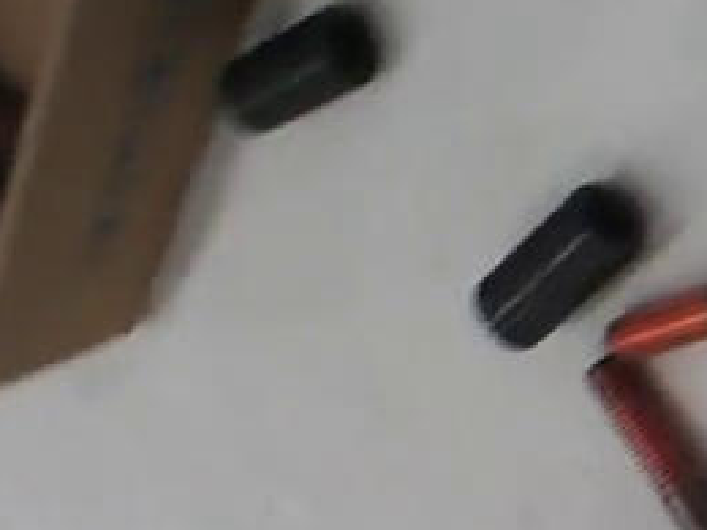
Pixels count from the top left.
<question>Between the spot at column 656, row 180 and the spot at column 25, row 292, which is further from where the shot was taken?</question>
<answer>The spot at column 25, row 292.</answer>
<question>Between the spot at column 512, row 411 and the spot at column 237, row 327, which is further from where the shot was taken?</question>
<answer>The spot at column 237, row 327.</answer>
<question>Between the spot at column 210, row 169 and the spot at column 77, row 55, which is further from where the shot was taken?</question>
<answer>The spot at column 210, row 169.</answer>
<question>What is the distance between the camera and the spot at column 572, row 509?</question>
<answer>281mm, roughly.</answer>
